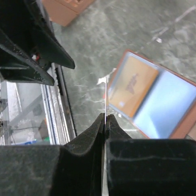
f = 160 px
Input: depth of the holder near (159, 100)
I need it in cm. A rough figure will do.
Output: The camera is 22 centimetres from the holder near (159, 100).
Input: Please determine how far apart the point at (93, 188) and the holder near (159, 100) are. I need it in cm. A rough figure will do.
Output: Just about 18 centimetres.
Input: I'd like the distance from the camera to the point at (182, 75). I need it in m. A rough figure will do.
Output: Roughly 0.21 metres from the viewpoint.
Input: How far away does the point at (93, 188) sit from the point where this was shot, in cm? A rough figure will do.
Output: Around 7 centimetres.
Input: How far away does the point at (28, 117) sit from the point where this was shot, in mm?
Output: Maybe 607 millimetres.
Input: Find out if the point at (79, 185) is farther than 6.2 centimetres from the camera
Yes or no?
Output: No.
